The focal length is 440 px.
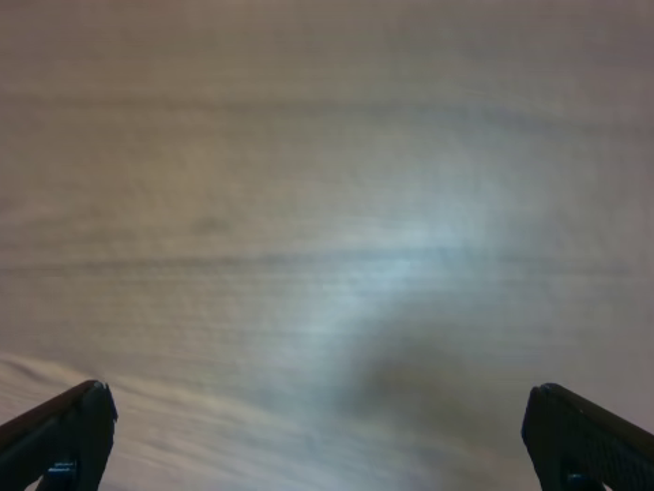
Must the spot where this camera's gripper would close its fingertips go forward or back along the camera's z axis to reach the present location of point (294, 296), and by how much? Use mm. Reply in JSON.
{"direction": "forward", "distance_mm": 206}

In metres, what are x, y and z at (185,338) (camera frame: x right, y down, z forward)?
(-0.100, 0.066, 0.311)

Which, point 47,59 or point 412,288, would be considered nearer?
point 412,288

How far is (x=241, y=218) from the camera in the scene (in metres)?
0.316

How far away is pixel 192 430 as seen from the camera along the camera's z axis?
0.988 ft

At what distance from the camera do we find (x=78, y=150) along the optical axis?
349 mm

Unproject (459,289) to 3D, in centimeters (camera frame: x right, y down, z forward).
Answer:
(8.4, 2.8, 28.3)

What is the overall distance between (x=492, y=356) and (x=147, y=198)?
0.266 metres

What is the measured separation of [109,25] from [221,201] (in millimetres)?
187

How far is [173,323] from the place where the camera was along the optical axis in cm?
31.4

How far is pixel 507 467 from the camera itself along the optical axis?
26.4cm

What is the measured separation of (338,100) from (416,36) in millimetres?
70

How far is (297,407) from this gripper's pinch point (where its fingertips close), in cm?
20.9

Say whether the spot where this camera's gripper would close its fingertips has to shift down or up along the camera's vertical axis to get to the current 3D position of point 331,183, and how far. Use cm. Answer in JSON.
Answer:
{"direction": "up", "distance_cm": 7.7}

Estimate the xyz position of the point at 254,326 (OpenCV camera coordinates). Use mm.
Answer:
(-50, 56, 303)

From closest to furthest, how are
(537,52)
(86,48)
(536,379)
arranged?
1. (536,379)
2. (537,52)
3. (86,48)

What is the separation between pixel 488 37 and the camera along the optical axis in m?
0.302

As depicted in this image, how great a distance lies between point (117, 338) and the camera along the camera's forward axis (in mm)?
320

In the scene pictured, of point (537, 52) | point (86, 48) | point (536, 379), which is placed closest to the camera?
point (536, 379)

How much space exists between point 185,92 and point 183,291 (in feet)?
0.502

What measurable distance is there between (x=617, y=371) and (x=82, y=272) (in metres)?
0.369

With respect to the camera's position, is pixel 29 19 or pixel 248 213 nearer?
pixel 248 213

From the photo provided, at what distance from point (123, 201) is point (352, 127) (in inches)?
7.17

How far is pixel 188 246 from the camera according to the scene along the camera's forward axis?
1.051 ft

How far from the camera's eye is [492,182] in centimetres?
28.8

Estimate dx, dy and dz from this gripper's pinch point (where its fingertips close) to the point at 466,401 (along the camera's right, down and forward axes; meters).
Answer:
(0.088, 0.062, 0.178)

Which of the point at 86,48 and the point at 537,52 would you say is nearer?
the point at 537,52
